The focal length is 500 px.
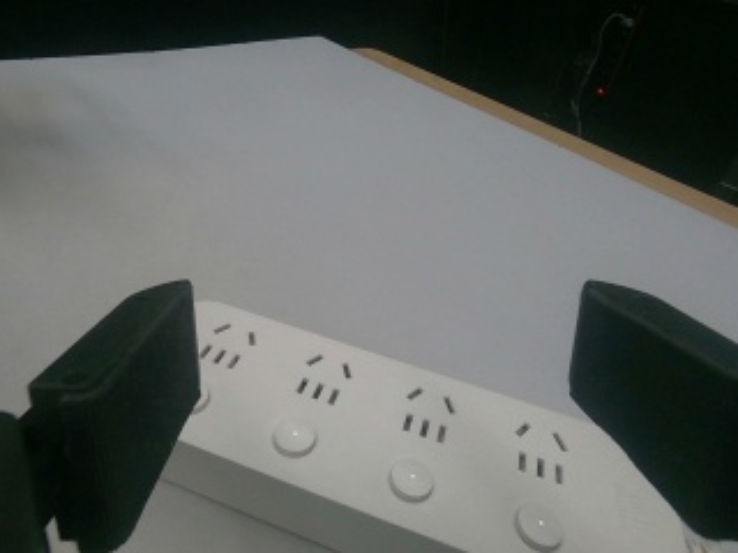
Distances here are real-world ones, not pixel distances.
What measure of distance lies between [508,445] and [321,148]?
1.038ft

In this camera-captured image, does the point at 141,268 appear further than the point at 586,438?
Yes

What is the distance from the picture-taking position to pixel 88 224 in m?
0.299

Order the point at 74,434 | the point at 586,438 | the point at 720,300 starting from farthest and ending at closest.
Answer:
the point at 720,300 → the point at 586,438 → the point at 74,434

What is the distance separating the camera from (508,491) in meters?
0.172

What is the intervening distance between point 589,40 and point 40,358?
2.112 meters

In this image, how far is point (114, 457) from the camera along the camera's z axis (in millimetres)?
63

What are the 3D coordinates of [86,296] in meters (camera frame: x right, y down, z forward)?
(-0.148, 0.010, 0.251)

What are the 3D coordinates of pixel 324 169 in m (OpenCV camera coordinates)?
(-0.037, -0.087, 0.404)

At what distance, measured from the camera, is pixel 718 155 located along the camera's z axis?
5.077 feet

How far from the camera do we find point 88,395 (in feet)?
0.192

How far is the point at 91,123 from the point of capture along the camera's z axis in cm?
40.7

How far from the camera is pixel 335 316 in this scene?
27.0cm

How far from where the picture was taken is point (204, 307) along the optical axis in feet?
0.709

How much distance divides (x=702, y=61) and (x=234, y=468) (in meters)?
1.822

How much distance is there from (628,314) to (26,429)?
90mm

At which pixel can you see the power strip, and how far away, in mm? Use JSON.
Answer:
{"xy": [397, 443], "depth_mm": 180}

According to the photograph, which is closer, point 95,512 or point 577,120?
point 95,512
